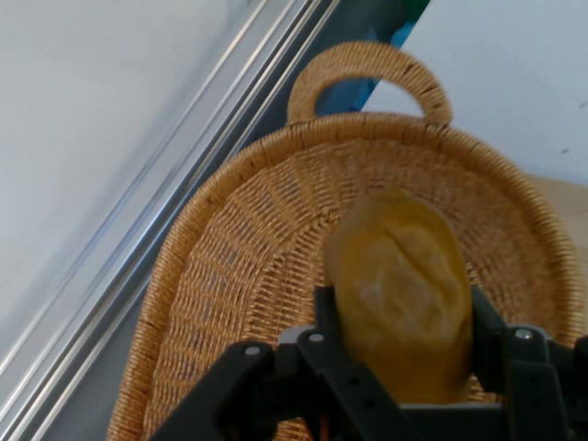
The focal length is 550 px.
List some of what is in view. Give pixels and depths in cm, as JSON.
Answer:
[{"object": "pepper", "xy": [400, 294], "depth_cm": 15.3}, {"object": "basket", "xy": [249, 275], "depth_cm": 42.3}]

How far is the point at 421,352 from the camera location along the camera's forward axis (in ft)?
0.489

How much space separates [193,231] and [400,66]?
182 millimetres

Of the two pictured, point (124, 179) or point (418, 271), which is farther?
point (124, 179)

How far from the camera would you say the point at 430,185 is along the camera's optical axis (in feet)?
1.305

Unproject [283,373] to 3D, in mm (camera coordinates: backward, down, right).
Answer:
(-133, 37, -3)

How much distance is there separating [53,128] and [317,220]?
23.1 cm

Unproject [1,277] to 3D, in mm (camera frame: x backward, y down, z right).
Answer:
(-466, 48, -244)

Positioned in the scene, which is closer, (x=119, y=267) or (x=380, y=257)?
(x=380, y=257)

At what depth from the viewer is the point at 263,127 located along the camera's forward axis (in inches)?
20.77

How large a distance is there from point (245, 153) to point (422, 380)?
0.932 feet

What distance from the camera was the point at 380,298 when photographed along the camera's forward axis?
15.3 centimetres

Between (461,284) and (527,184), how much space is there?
0.202 m

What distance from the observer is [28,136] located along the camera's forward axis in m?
0.449

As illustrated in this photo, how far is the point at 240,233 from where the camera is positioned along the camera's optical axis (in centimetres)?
42.1

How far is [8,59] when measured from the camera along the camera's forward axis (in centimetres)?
42.0

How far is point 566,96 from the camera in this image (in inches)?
17.36
